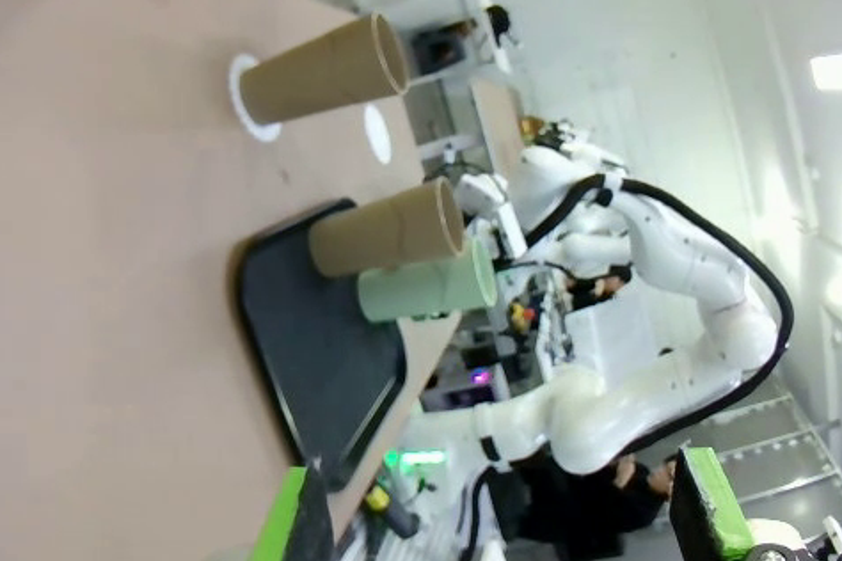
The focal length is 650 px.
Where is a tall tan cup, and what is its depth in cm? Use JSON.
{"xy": [356, 64], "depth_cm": 59.0}
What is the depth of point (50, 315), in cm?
34.2
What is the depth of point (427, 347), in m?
1.019
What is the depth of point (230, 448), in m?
0.485
